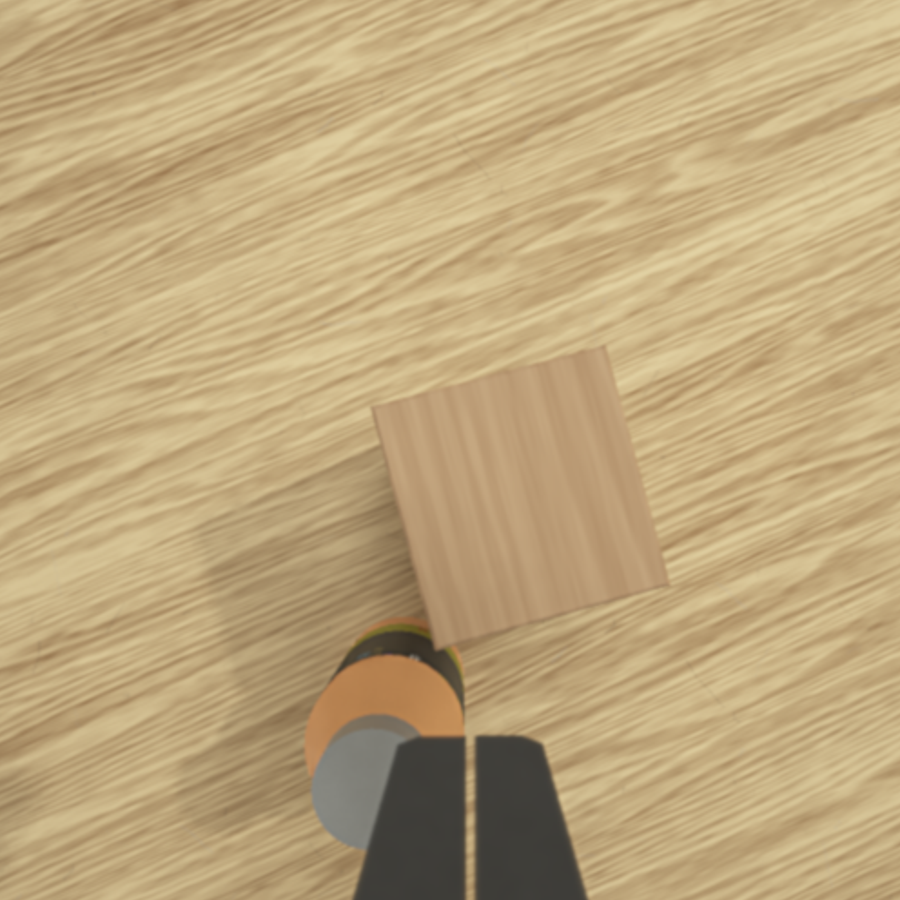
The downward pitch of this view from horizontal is 88 deg.
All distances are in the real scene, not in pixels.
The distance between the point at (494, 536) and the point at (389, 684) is 7 centimeters.
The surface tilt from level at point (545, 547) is 0 deg.
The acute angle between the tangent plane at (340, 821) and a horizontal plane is 0 deg.
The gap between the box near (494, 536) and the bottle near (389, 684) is 2 centimeters.
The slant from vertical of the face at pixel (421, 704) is 24 deg.
